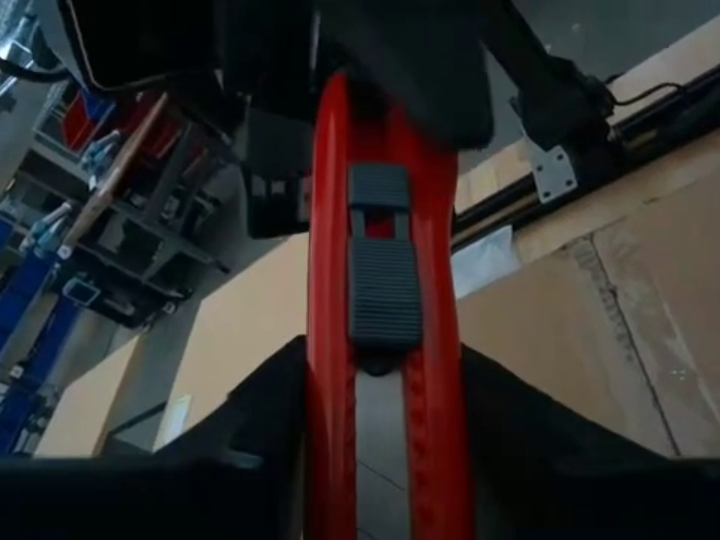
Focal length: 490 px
Depth of point [32, 159] from the viewer in m? A rough figure will do. Tell me briefly.
Answer:
The camera sees point [32, 159] at a depth of 4.4 m.
Depth of point [137, 188] from the viewer in m? A rough figure will do. Tell me briefly.
Answer:
The camera sees point [137, 188] at a depth of 3.7 m.
Depth of point [599, 255] from the viewer in m? A rough figure will do. Tell me briefly.
Answer:
The camera sees point [599, 255] at a depth of 0.6 m.
Depth of point [51, 452] from the viewer in m? A rough figure will do. Tell me briefly.
Answer:
The camera sees point [51, 452] at a depth of 1.6 m.
